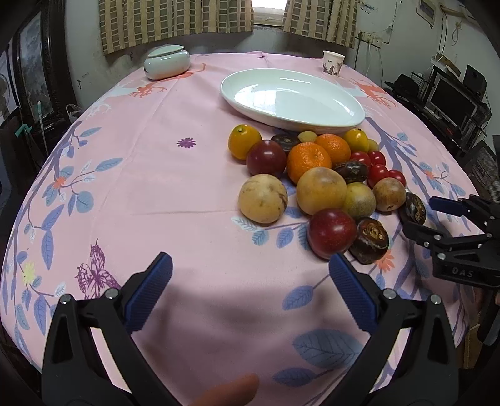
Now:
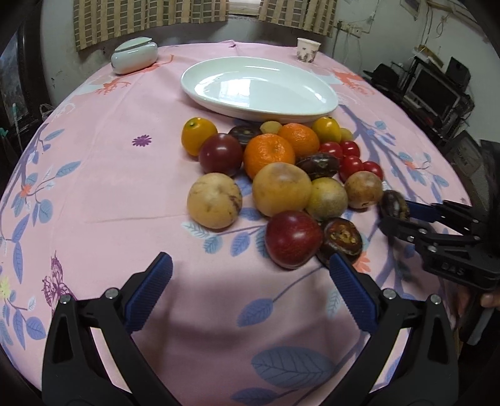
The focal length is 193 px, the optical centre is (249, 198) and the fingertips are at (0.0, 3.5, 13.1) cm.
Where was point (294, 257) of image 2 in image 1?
[335, 247]
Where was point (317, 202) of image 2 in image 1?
[350, 203]
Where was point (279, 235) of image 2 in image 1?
[322, 228]
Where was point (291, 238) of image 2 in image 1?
[332, 230]
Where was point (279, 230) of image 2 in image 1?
[321, 224]
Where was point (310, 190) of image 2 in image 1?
[345, 192]
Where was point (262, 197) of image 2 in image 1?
[306, 196]
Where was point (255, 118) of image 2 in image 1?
[293, 128]
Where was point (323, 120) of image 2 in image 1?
[353, 132]
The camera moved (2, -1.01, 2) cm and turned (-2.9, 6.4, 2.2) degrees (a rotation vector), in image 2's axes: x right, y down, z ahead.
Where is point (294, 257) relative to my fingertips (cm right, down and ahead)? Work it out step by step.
In image 1: (335, 247)
Lens distortion: small
Without the rotation = (335, 247) rotated by (2.9, -6.4, -2.2) degrees = (311, 232)
Shift in y = 232 - 257 = -25 px
Pixels from centre = 232 - 198 = 34 px
Depth = (focal length * move down - pixels from centre * move ahead) / shift = (193 * (-1.01) - 34 * 2) / (-25) = (-194.93 - 68) / (-25) = -262.93 / (-25) = 10.5 cm
Right of the camera: about 2.6 cm
Down from the camera: about 3.4 cm
From the fingertips = (right, down, depth) - fingertips = (2.6, 3.4, 10.5) - (0.0, 3.5, 13.1) = (2.6, -0.1, -2.6) cm
Between the fingers? maybe
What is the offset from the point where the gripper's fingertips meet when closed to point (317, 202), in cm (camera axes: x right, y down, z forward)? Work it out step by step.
In image 1: (350, 203)
Lens distortion: noticeable, but triangulation still works here
Without the rotation = (350, 203) rotated by (2.9, -6.4, -2.2) degrees = (324, 190)
Shift in y = 190 - 202 = -12 px
Pixels from centre = 190 - 198 = -8 px
Depth = (focal length * move down - pixels from centre * move ahead) / shift = (193 * (-1.01) - (-8) * 2) / (-12) = (-194.93 - (-16)) / (-12) = -178.93 / (-12) = 14.9 cm
Right of the camera: about 5.4 cm
Down from the camera: about 0.3 cm
From the fingertips = (right, down, depth) - fingertips = (5.4, 0.3, 14.9) - (0.0, 3.5, 13.1) = (5.4, -3.2, 1.8) cm
Between the fingers? no
